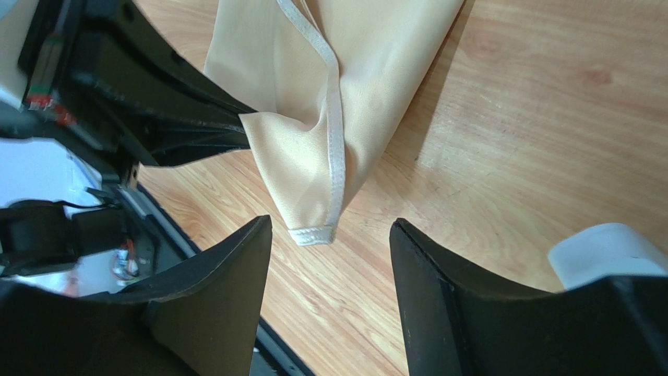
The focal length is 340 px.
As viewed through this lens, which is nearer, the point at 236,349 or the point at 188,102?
the point at 236,349

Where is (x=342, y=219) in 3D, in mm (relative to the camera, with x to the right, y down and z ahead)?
(8, 22, 231)

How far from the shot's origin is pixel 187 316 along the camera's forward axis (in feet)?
0.217

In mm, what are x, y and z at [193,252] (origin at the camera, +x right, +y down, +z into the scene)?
(-159, 77, 392)

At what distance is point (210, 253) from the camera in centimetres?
10.2

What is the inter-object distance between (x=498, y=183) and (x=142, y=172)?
439mm

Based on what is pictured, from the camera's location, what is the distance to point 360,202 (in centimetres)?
21.9

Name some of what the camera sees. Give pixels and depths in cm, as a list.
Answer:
- napkin (313, 227): 16.6 cm

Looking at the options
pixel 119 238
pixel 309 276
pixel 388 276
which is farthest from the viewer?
pixel 119 238

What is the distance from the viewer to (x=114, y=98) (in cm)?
14.5

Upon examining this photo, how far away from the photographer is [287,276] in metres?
0.278

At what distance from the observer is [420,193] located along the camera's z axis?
19.0cm

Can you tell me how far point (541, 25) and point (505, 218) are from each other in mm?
87

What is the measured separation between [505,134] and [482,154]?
0.047 ft

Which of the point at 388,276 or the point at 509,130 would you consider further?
the point at 388,276

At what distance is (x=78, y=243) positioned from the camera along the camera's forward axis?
42.7cm

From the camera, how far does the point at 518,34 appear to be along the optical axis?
0.149 m

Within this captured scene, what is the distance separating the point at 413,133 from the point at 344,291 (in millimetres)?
122
